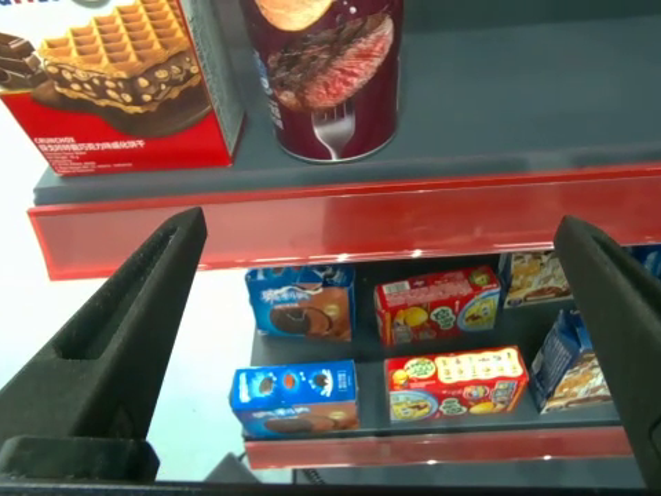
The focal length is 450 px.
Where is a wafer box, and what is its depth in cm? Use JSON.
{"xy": [106, 69], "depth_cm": 18.5}
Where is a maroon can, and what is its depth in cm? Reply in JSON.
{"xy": [324, 40], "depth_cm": 17.8}
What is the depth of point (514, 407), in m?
0.47
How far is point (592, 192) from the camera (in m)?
0.22
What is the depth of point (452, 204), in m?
0.22
